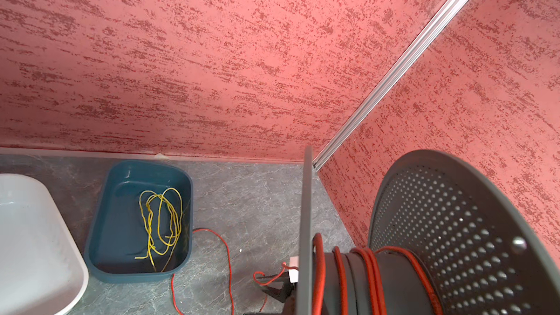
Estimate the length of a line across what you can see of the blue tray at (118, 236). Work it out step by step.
Physical size ≈ 25.0 cm
Edges: (135, 282), (143, 161)
Apparent size = √((143 - 135)² + (282 - 161)²) = 121 px
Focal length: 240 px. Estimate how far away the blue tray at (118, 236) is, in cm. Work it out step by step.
Depth = focal length · physical size / apparent size = 240 · 25.0 / 121 = 49.6 cm
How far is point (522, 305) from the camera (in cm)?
7.2
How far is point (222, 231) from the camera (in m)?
0.618
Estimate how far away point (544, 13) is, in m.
0.579
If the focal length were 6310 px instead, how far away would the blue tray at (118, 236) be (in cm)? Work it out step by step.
Depth = focal length · physical size / apparent size = 6310 · 25.0 / 121 = 1303.7 cm
